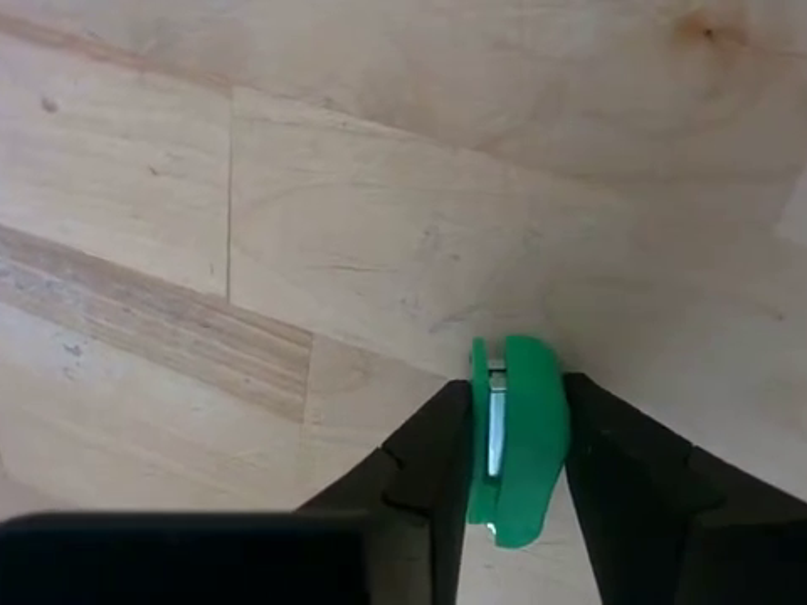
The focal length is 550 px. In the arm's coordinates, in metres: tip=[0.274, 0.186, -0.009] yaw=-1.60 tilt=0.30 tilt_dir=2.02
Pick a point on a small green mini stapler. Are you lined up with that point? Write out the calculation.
Small green mini stapler: pixel (513, 441)
Where the gripper would land: (513, 399)
Error right in the image ≈ 0.003 m
Error up in the image ≈ 0.006 m (measured parallel to the ground, though from here the point appears below the landing spot)
Image right, in the arm's axes = (cos(yaw), sin(yaw)) = (cos(-1.60), sin(-1.60)) = (-0.029, -1.000)
Image up, in the arm's axes = (-sin(yaw), cos(yaw)) = (1.000, -0.029)
Move = error right · image right + error up · image up = 0.003 · (-0.029, -1.000) + 0.006 · (1.000, -0.029) = (0.006, -0.003) m
Goal = tip + move = (0.274, 0.186) + (0.006, -0.003) = (0.280, 0.183) m
Distance to move = √(0.006² + (-0.003)²) = 0.007 m
Lined up (within 0.02 m)? 0.007 < 0.02, so yes
